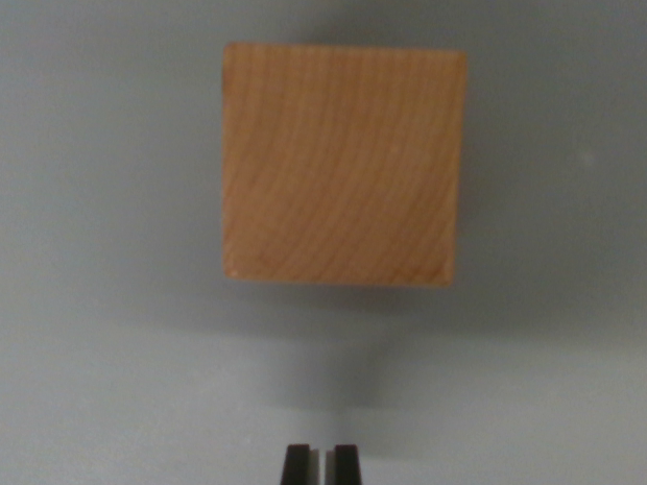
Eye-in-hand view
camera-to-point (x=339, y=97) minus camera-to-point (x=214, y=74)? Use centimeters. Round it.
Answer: -4
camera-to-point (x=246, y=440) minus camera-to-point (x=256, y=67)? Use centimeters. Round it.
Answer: 5
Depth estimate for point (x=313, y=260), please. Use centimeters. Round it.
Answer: 12
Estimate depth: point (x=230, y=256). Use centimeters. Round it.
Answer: 12
